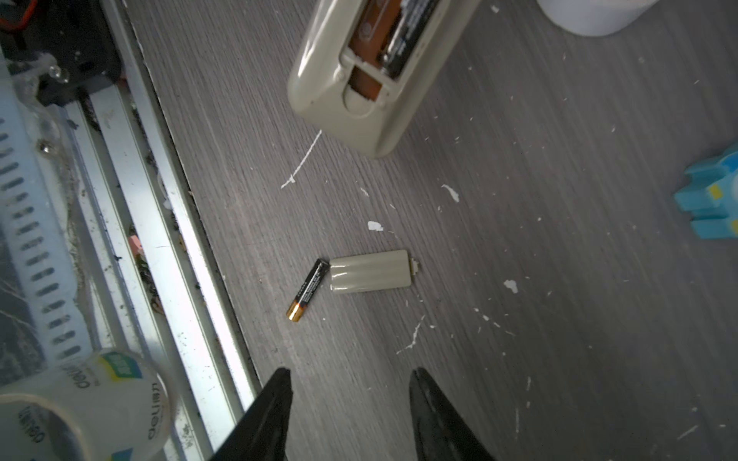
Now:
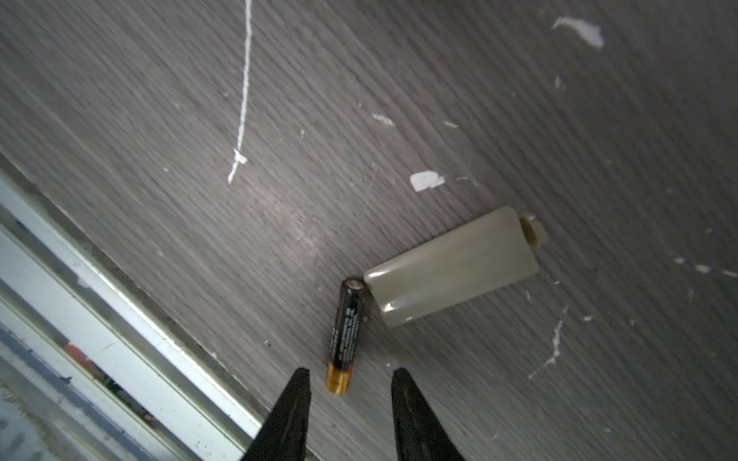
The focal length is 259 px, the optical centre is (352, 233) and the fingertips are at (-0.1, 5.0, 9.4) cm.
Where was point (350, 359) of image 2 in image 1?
[306, 301]
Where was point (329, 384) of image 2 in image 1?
[289, 312]
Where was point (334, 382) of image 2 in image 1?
[292, 311]
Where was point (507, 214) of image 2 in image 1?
[403, 253]
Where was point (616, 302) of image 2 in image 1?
[446, 322]
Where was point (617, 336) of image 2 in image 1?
[443, 342]
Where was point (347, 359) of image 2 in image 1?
[304, 300]
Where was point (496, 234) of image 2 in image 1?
[397, 260]
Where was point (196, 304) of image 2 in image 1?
[230, 242]
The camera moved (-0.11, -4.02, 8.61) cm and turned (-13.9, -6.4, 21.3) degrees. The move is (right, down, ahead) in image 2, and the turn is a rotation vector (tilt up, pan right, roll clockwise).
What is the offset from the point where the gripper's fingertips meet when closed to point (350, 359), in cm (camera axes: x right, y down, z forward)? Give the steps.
In image 1: (306, 301)
Lens distortion: small
Corrected for the turn = (306, 301) rotated by (13.9, 6.4, -21.3) degrees = (351, 244)
Parallax in y = 244 - 359 = -115 px
Pixels from centre = 244 - 233 = 11 px
Depth = (focal length × move down - pixels from centre × move ahead) / parallax = (259 × (-4.02) - 11 × 8.61) / (-115) = (-1041.18 - 94.71) / (-115) = -1135.89 / (-115) = 9.9 cm
Right of the camera ≈ -0.1 cm
Down from the camera ≈ 4.5 cm
From the fingertips = (right, down, depth) - fingertips = (-0.1, 4.5, 9.9) - (-0.1, 5.0, 9.4) = (0.0, -0.5, 0.5) cm
Between the fingers? maybe
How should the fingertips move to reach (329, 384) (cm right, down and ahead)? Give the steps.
In image 1: (289, 312)
Lens distortion: small
Corrected for the turn = (289, 312) rotated by (13.9, 6.4, -21.3) degrees = (340, 258)
Parallax in y = 258 - 384 = -126 px
Pixels from centre = 258 - 233 = 25 px
Depth = (focal length × move down - pixels from centre × move ahead) / parallax = (259 × (-4.02) - 25 × 8.61) / (-126) = (-1041.18 - 215.25) / (-126) = -1256.43 / (-126) = 10.0 cm
Right of the camera ≈ -0.9 cm
Down from the camera ≈ 5.5 cm
From the fingertips = (right, down, depth) - fingertips = (-0.9, 5.5, 10.0) - (-0.1, 5.0, 9.4) = (-0.8, 0.5, 0.6) cm
Between the fingers? yes
